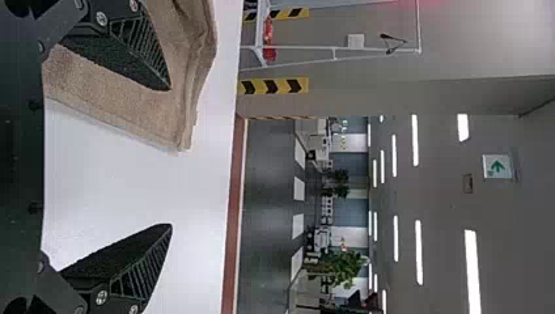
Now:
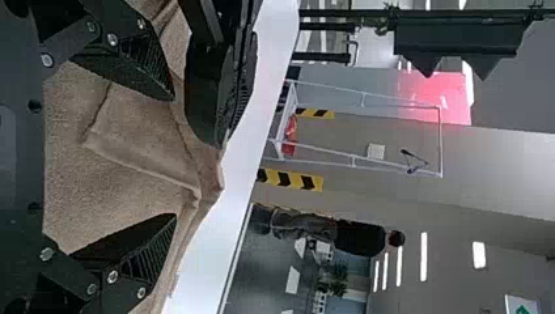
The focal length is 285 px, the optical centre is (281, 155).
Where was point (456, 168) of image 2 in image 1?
[434, 42]
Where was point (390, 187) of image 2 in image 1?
[373, 74]
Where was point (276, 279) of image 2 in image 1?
[283, 192]
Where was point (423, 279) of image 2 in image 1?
[416, 164]
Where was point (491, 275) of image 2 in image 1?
[473, 143]
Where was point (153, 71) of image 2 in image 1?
moved
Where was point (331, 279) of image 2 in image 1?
[334, 183]
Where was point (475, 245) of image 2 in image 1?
[460, 118]
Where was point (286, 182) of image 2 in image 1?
[273, 89]
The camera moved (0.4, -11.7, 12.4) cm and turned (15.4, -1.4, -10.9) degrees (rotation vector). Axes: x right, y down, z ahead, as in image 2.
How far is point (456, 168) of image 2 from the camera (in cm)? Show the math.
In image 1: (434, 42)
Lens distortion: small
Corrected for the turn = (434, 42) rotated by (-15.4, 1.4, 10.9) degrees = (446, 152)
Disparity in y = 152 − 168 = -16 px
Pixels from centre = 152 − 155 = -3 px
Depth = (focal length × move down − pixels from centre × move ahead) ÷ disparity = (285 × (-11.7) − (-3) × 12.4) ÷ (-16) = (-3334.5 − (-37.2)) ÷ (-16) = -3297.3 ÷ (-16) = 206.1 cm
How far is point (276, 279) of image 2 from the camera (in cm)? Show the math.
In image 1: (283, 192)
Lens distortion: small
Corrected for the turn = (283, 192) rotated by (-15.4, 1.4, 10.9) degrees = (275, 275)
Disparity in y = 275 − 279 = -4 px, too small to triangulate
Estimated depth ≈ 507.5 cm
